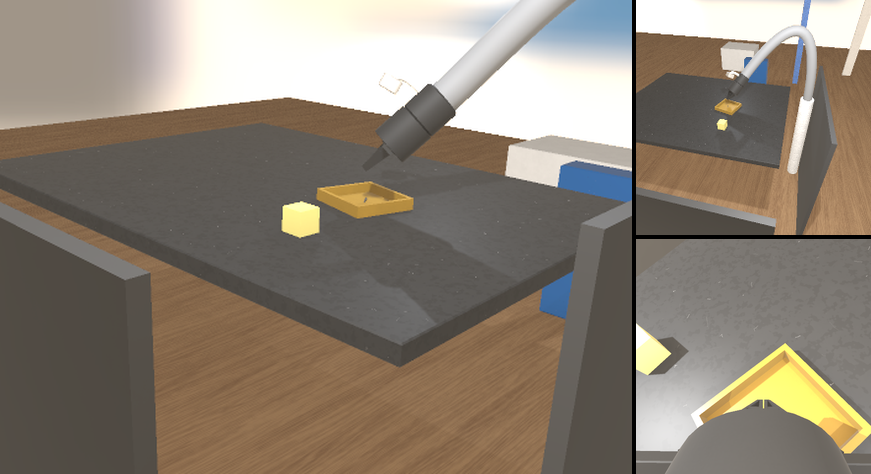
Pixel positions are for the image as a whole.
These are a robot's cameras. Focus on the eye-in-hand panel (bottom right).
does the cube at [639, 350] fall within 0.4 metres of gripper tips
yes
